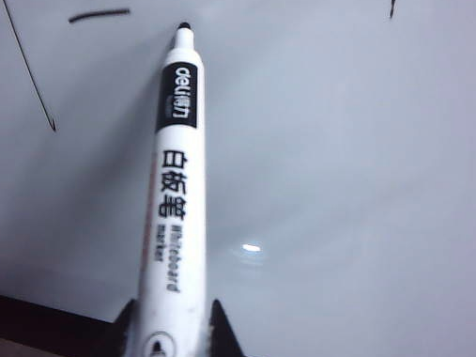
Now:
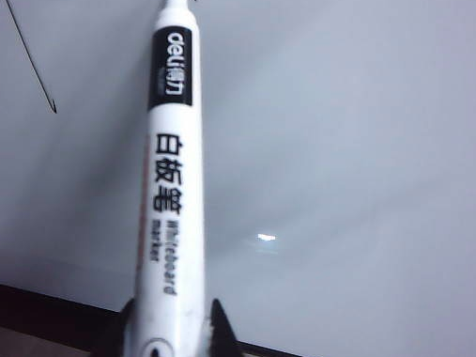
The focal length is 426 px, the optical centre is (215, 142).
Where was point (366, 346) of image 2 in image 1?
[343, 352]
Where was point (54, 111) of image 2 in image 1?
[54, 129]
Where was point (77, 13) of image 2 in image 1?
[80, 42]
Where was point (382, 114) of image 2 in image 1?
[358, 141]
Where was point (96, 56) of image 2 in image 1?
[96, 81]
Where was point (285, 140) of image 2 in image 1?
[271, 161]
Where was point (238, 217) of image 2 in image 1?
[225, 230]
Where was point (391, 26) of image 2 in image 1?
[366, 66]
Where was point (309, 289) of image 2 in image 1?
[290, 299]
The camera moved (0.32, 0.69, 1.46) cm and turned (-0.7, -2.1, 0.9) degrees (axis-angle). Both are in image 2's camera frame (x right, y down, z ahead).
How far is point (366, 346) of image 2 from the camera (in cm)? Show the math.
Same point in image 1: (343, 352)
Lens distortion: small
With the camera's turn undone = (343, 352) rotated by (0.7, 2.1, -0.9) degrees = (363, 346)
Disparity in x = 363 - 366 = -3 px, too small to triangulate
Depth by eye ≈ 29.0 cm
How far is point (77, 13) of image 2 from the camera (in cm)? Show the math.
Same point in image 1: (80, 42)
Lens distortion: small
With the camera's turn undone = (80, 42) rotated by (0.7, 2.1, -0.9) degrees = (95, 40)
Disparity in y = 40 - 13 = 27 px
Pixels from centre = 40 - 142 = -102 px
Depth = (focal length · move down - pixels from centre · move ahead) / disparity = (426 · 0.69 - (-102) · 1.46) / 27 = (293.94 - (-148.92)) / 27 = 442.86 / 27 = 16.4 cm
